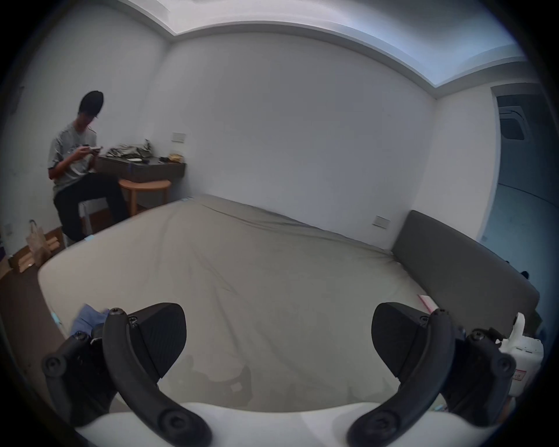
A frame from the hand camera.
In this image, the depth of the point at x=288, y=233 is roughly 115.2 centimetres.
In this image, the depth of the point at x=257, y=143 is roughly 129.8 centimetres.
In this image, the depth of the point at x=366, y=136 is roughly 118.1 centimetres.
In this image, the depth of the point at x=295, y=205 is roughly 143.1 centimetres.
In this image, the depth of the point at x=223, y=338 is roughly 35.5 centimetres.
